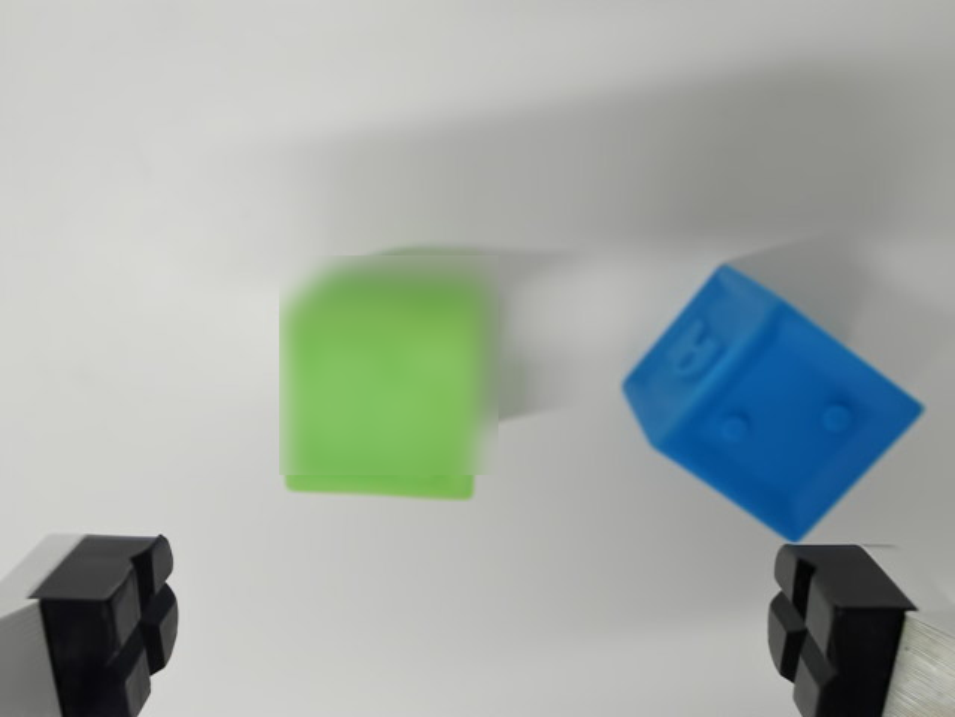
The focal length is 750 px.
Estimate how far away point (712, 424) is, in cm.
21.5
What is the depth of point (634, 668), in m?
0.296
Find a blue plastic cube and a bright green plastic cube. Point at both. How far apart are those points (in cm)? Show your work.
Blue plastic cube: pixel (748, 395), depth ≈ 21.3 cm
Bright green plastic cube: pixel (385, 336), depth ≈ 20.6 cm
Difference in the image plane ≈ 10.2 cm
Depth difference = 21.3 - 20.6 = 0.7 cm
Distance = √(difference in the image plane² + depth difference²) = √(10.2² + 0.7²) = 10.2 cm
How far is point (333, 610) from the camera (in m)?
0.291
